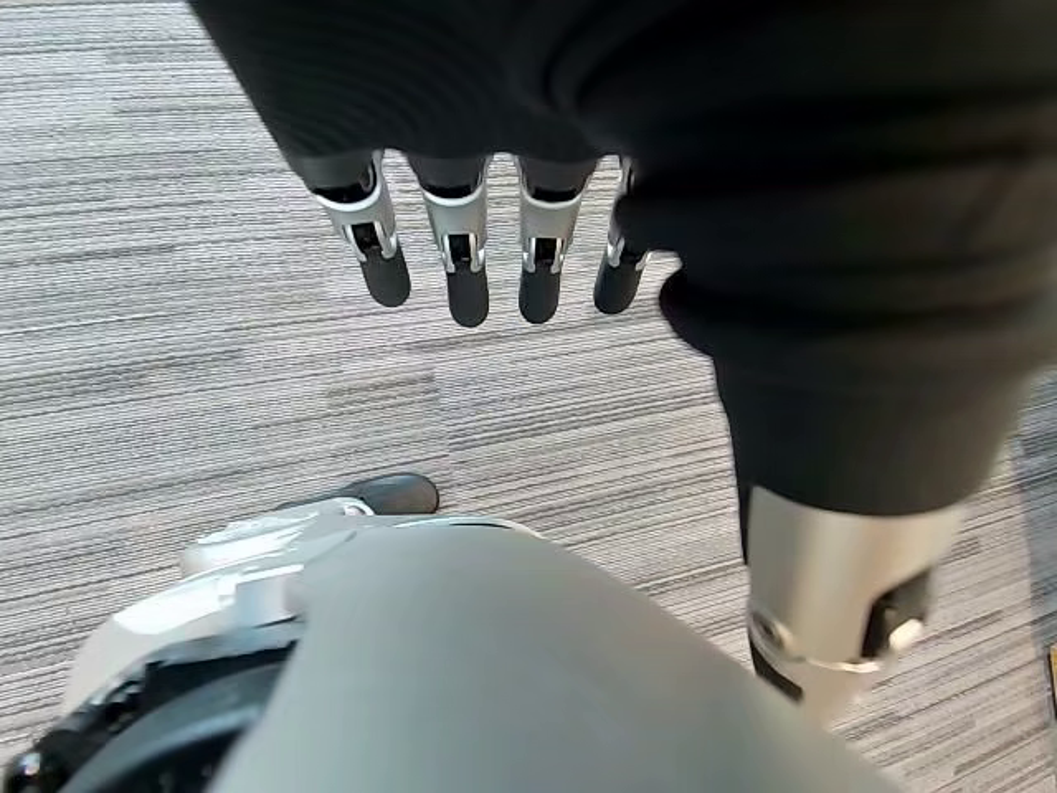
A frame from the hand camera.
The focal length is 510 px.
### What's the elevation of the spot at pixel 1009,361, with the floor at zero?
54.9 cm

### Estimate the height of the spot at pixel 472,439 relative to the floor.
0.0 cm

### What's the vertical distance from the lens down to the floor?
59.2 cm

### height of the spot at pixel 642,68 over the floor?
54.6 cm

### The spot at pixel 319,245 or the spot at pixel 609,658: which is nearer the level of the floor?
The spot at pixel 319,245

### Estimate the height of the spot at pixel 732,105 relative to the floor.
54.9 cm

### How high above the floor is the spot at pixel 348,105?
51.8 cm

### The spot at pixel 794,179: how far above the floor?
54.9 cm

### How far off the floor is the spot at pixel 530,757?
52.2 cm

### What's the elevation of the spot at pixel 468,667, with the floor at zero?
50.6 cm

